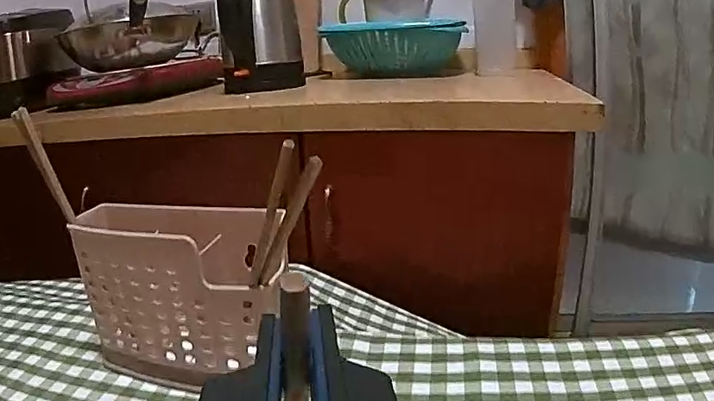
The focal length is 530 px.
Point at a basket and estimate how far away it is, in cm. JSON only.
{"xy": [176, 315], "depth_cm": 40.8}
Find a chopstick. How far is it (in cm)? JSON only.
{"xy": [291, 221], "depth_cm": 33.1}
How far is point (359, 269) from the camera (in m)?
0.77
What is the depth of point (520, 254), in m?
0.69
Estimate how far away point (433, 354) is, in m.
0.45
